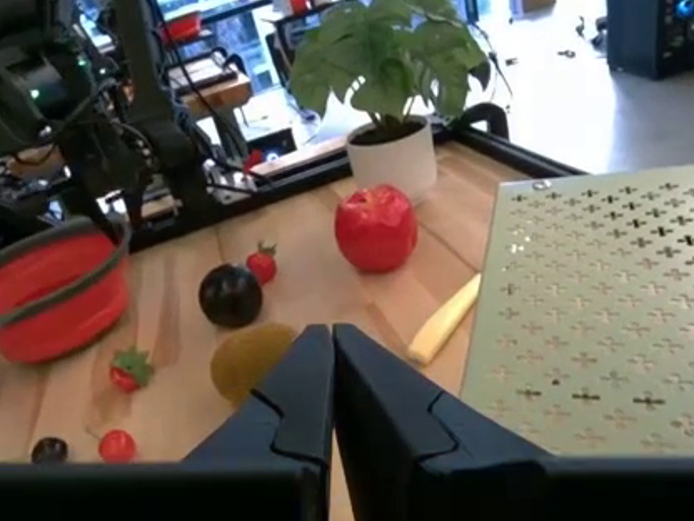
nearer of the point at column 631, row 470 and the point at column 674, row 104: The point at column 631, row 470
the point at column 64, row 271 or the point at column 601, row 419 farther away: The point at column 64, row 271
Euclidean distance the point at column 629, row 278 to the point at column 631, row 470: 7.6 inches
lens-to-point at column 197, row 201 distance: 28.1 inches
point-to-point distance the point at column 601, row 419–the point at column 170, row 166: 23.9 inches
the point at column 629, row 278 z-depth: 8.3 inches
the point at column 170, row 166 depth estimate: 26.2 inches
